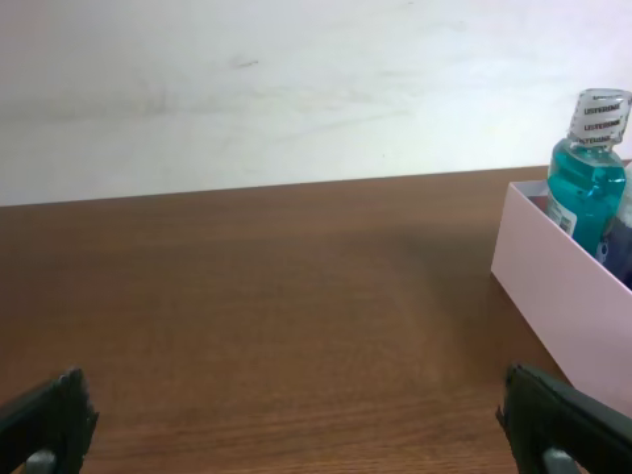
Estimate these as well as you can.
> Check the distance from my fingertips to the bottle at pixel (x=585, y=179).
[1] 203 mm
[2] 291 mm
[2]
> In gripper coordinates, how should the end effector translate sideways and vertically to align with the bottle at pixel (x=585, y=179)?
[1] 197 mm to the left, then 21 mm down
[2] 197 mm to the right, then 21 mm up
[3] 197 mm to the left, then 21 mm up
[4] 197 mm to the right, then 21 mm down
[4]
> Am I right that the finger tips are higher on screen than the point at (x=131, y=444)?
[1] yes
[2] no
[1]
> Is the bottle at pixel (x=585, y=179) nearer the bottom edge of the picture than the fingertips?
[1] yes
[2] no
[2]
